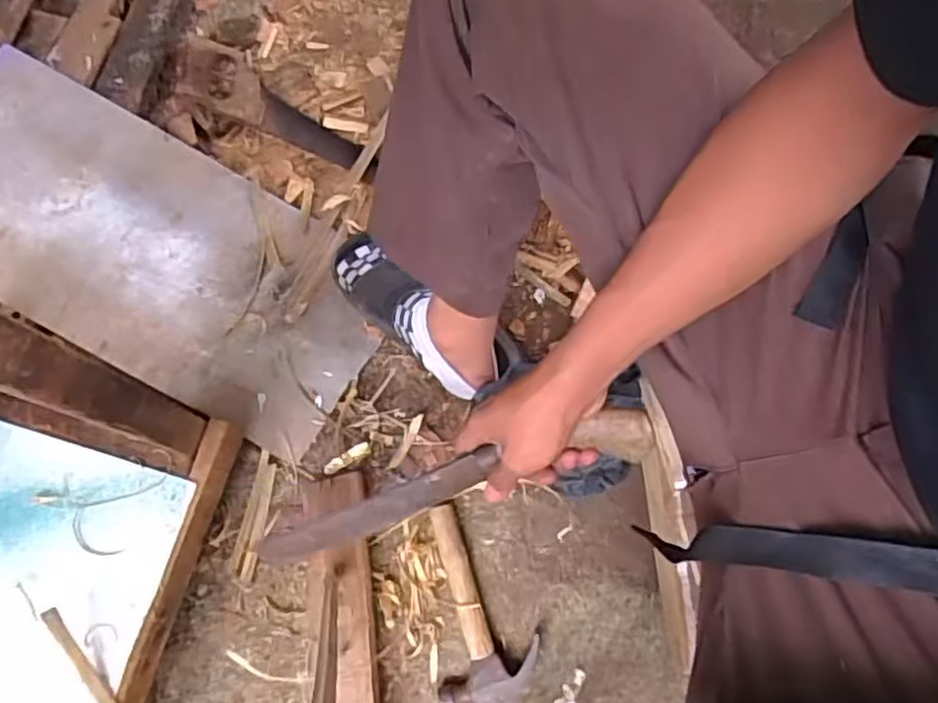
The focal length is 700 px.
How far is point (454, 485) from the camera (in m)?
0.556
